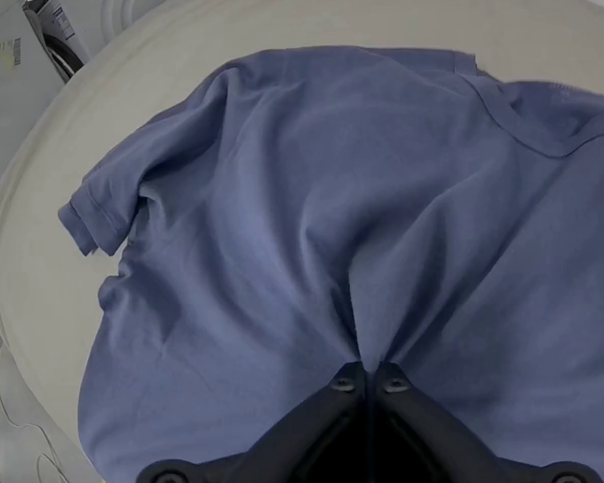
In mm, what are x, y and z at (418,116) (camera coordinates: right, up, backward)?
(66, 76, -150)

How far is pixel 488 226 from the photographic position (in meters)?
0.113

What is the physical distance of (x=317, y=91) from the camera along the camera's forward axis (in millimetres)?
178

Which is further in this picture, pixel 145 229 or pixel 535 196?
pixel 145 229

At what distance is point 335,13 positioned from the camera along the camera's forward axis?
27.3 centimetres

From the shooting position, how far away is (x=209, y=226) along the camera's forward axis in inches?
6.22

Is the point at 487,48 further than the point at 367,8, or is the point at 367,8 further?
the point at 367,8

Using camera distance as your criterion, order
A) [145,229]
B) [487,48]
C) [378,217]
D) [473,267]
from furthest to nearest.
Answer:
[487,48] > [145,229] > [378,217] > [473,267]

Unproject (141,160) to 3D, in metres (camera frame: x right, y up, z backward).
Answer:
(-0.109, 0.052, -0.171)

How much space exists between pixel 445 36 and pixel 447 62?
79 mm

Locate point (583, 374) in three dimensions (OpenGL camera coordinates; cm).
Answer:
(12.8, -6.7, -8.0)

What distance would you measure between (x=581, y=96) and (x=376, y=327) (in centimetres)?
20.8

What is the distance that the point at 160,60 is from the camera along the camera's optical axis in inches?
12.45

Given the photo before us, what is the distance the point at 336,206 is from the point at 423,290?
0.056 m

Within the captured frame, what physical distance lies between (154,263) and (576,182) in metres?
0.250

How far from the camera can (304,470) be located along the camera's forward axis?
2.16 inches

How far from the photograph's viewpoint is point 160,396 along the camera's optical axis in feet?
0.431

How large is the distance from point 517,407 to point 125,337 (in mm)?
207

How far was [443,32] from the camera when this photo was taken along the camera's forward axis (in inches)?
8.57

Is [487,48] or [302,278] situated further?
[487,48]

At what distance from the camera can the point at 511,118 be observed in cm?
13.8

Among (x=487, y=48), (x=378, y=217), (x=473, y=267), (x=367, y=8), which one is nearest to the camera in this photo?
(x=473, y=267)

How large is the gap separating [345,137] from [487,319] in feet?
0.397
